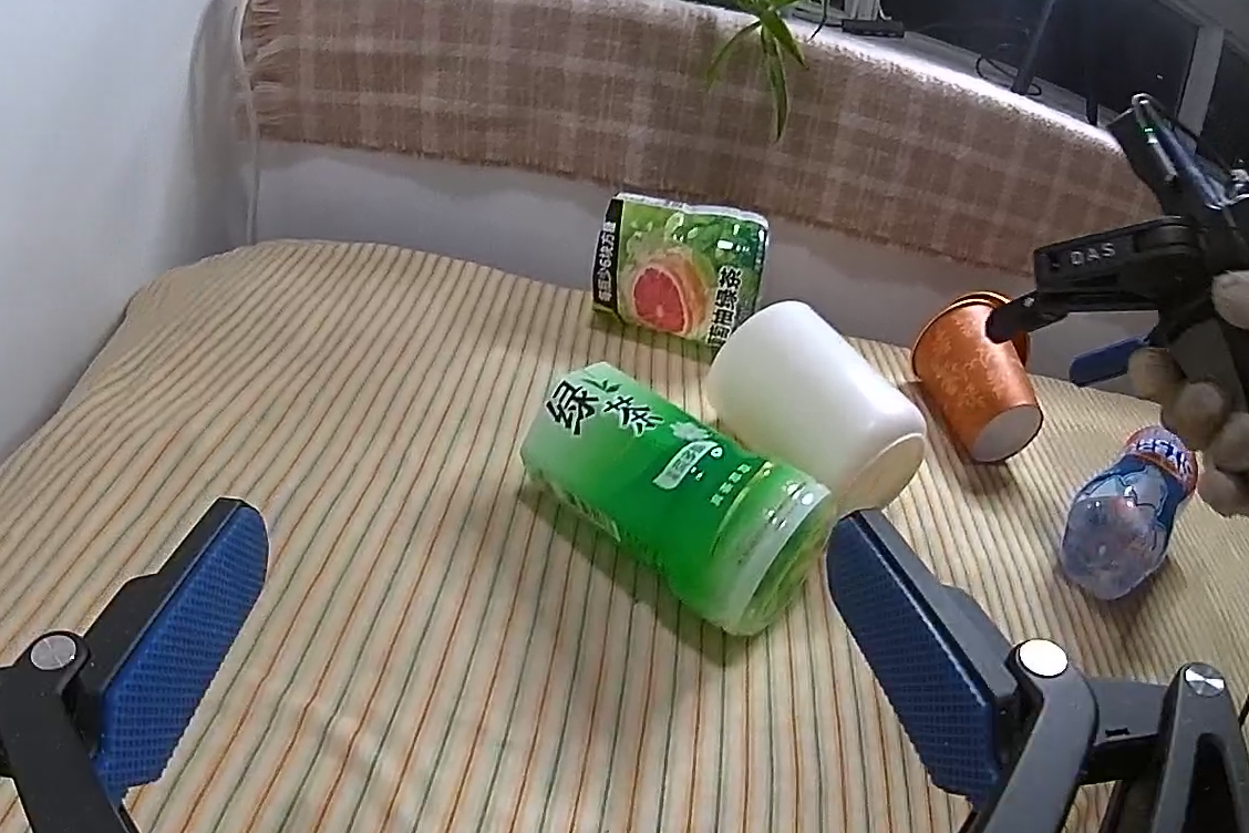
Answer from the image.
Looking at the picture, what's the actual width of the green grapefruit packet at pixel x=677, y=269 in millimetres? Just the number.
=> 95
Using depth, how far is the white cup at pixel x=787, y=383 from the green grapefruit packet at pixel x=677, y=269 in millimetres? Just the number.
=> 109
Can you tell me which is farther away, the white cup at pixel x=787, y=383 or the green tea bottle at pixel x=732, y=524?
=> white cup
